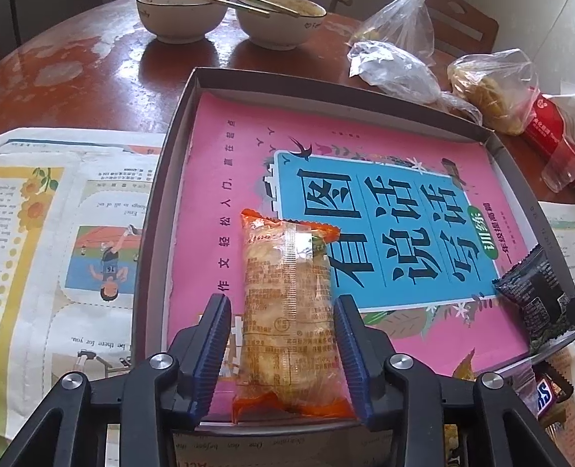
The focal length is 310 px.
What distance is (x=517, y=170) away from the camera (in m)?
0.243

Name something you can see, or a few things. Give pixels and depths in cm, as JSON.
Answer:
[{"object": "shallow box", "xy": [163, 191], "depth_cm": 14.7}, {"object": "orange cracker pack", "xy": [289, 311], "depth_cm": 12.1}, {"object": "pink book", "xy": [231, 161], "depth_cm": 19.4}, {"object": "table", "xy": [101, 45], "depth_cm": 27.8}]

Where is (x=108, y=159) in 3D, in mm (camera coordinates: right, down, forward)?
(-126, -51, 188)

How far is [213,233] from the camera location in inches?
6.47

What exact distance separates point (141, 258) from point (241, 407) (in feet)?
0.235

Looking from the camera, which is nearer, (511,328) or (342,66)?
(511,328)

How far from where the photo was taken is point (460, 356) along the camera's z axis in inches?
6.10

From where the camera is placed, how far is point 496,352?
16.1 centimetres

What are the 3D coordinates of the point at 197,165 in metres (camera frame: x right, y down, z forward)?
(-0.055, -0.042, 0.183)

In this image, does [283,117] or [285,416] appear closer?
[285,416]

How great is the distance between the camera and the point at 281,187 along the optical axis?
193mm

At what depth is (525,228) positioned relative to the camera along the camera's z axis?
9.01 inches

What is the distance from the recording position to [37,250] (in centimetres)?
13.9

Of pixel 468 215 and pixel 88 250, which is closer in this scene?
pixel 88 250

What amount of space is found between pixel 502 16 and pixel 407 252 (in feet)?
4.355

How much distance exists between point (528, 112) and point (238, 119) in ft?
1.442

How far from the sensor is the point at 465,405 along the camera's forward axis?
2.49 inches

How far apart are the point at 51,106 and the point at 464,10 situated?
131.3 cm
